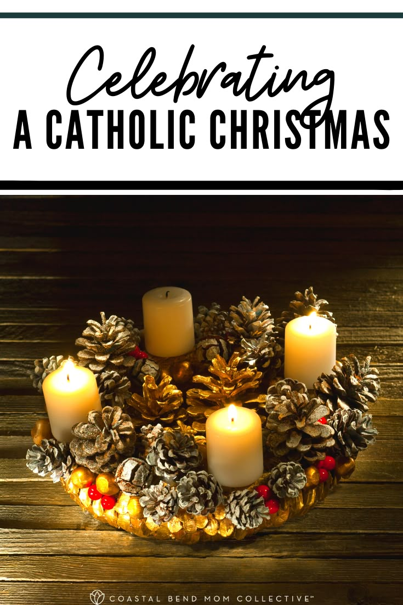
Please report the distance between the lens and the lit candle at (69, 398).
0.958 m

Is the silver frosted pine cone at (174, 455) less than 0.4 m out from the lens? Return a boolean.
false

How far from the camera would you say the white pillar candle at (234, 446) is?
0.903 m

